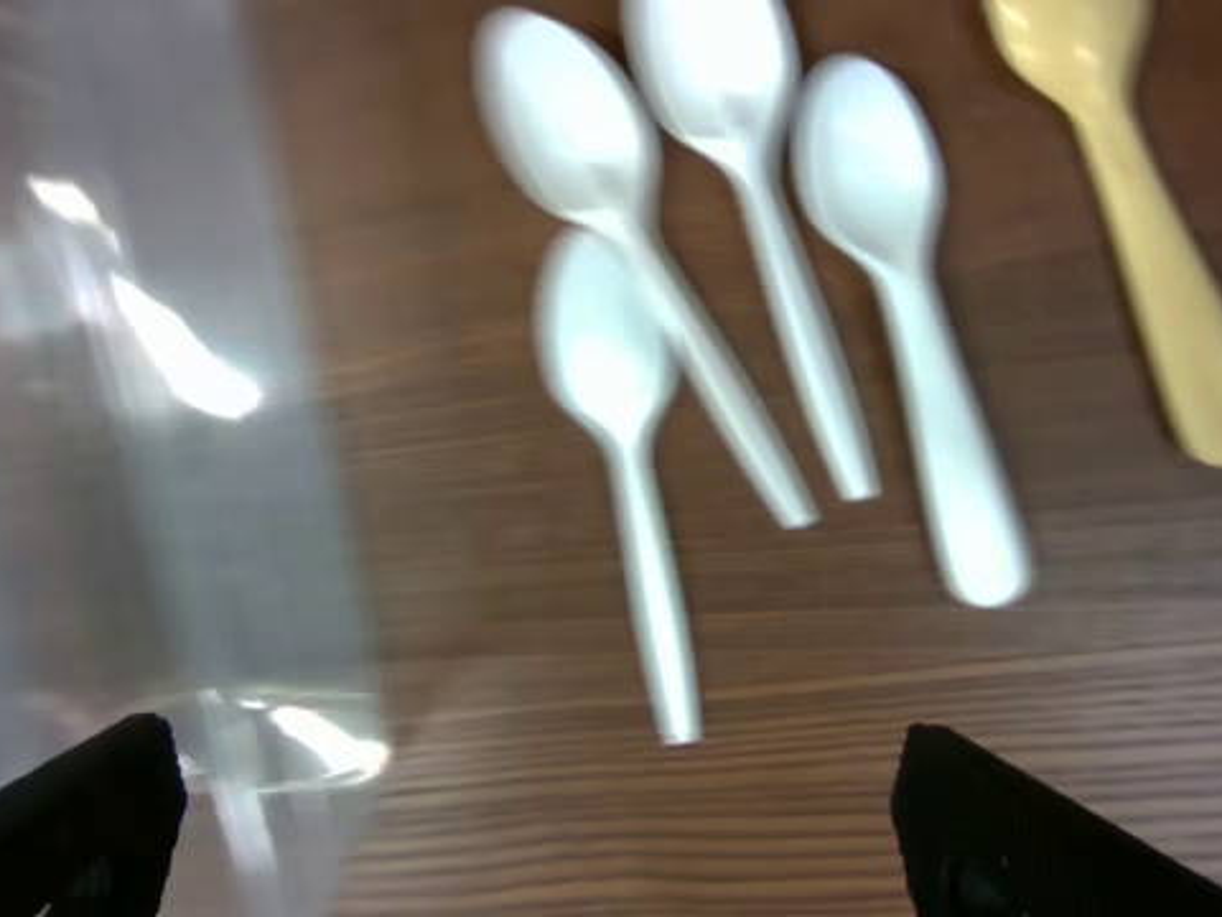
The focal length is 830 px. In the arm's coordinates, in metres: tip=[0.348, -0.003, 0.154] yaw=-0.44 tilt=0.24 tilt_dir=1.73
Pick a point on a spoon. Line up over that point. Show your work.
Spoon: at (866, 166)
Where the gripper would land: (612, 443)
Gap right in the image ≈ 0.068 m
Gap up in the image ≈ 0.082 m
Image right, in the arm's axes = (cos(yaw), sin(yaw)) = (cos(-0.44), sin(-0.44)) = (0.905, -0.426)
Image up, in the arm's axes = (-sin(yaw), cos(yaw)) = (0.426, 0.905)
Move = gap right · image right + gap up · image up = 0.068 · (0.905, -0.426) + 0.082 · (0.426, 0.905) = (0.096, 0.045) m
New position = tip + move = (0.348, -0.003) + (0.096, 0.045) = (0.444, 0.042) m
Length of the move = √(0.096² + 0.045²) = 0.106 m
Lined up to begin with (within 0.02 m)? 0.106 ≥ 0.02, so no
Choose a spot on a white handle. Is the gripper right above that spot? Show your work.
White handle: at (810, 345)
Where the gripper would land: (612, 443)
Gap right in the image ≈ 0.058 m
Gap up in the image ≈ 0.033 m
Image right, in the arm's axes = (cos(yaw), sin(yaw)) = (cos(-0.44), sin(-0.44)) = (0.905, -0.426)
Image up, in the arm's axes = (-sin(yaw), cos(yaw)) = (0.426, 0.905)
Move = gap right · image right + gap up · image up = 0.058 · (0.905, -0.426) + 0.033 · (0.426, 0.905) = (0.067, 0.005) m
New position = tip + move = (0.348, -0.003) + (0.067, 0.005) = (0.415, 0.002) m
Length of the move = √(0.067² + 0.005²) = 0.067 m
Lined up (within 0.02 m)? 0.067 ≥ 0.02, so no
